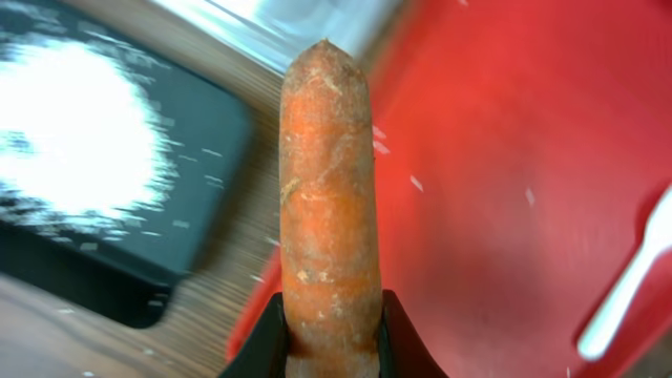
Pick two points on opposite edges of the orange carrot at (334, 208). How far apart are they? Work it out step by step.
Physical size ≈ 2.2 cm
Edge pixels: (280, 211), (375, 207)
Size in the image = √((375 - 280)² + (211 - 207)²) = 95 px
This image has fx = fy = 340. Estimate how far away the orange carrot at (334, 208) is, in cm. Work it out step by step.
Depth = focal length · physical size / size in the image = 340 · 2.2 / 95 = 7.9 cm
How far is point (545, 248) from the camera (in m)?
0.262
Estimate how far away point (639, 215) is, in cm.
25.3
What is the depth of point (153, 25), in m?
0.219
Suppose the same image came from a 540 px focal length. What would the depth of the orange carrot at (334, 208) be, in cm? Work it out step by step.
Depth = focal length · physical size / size in the image = 540 · 2.2 / 95 = 12.5 cm
